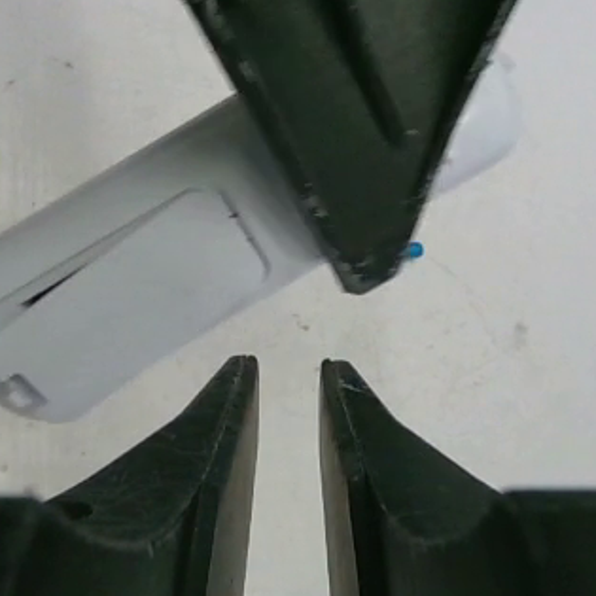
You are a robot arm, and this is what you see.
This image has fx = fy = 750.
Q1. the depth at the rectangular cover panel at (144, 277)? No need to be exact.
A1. 16 centimeters

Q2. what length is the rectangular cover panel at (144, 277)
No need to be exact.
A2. 6 centimeters

